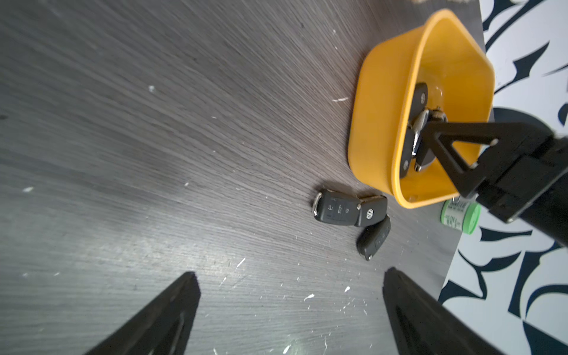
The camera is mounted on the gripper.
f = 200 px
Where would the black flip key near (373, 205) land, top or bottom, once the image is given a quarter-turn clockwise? bottom
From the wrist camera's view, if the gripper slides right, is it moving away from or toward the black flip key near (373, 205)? toward
